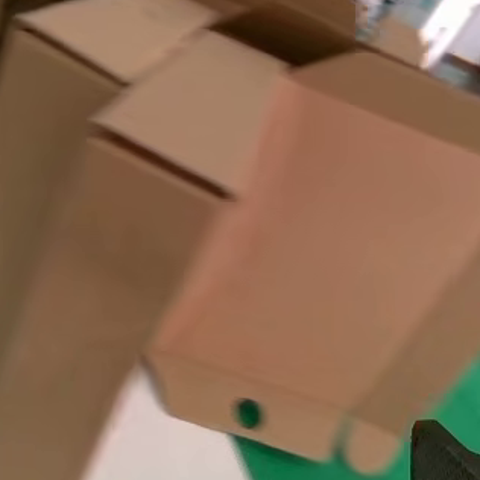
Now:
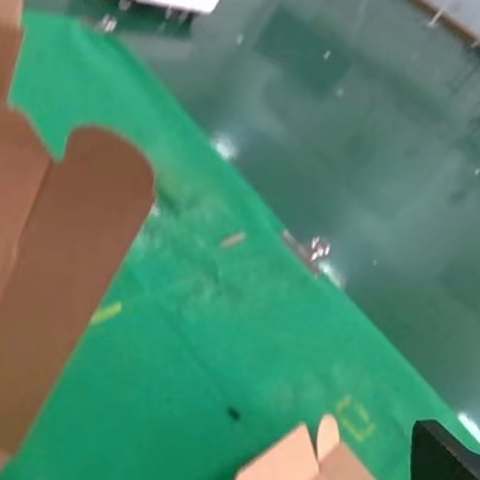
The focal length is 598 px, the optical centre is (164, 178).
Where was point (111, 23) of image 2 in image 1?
hidden
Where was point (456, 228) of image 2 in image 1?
out of view
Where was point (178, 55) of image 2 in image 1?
hidden
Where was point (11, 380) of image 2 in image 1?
[361, 343]
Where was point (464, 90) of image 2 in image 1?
out of view
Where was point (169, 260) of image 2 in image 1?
hidden
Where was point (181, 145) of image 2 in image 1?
hidden
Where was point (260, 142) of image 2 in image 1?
hidden
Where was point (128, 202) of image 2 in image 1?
out of view
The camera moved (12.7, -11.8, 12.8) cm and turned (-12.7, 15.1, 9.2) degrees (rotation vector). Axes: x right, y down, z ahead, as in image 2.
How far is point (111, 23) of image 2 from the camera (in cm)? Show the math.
In image 1: hidden, so can't triangulate
Depth by eye ≈ 282.8 cm
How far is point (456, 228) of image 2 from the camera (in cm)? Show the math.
In image 1: out of view, so can't triangulate
Depth by eye ≈ 281.4 cm
